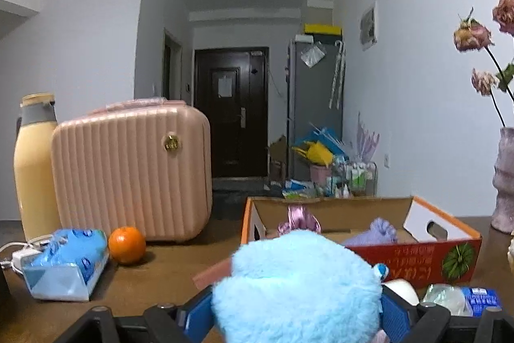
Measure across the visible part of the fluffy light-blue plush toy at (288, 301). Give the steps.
True size ~ 7.6 cm
Opposite edges: (212, 298), (380, 306)
Size in the image = sqrt((380 - 212)**2 + (306 - 298)**2) = 168 px
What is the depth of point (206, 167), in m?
0.540
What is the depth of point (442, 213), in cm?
48.5
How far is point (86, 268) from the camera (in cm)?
32.4
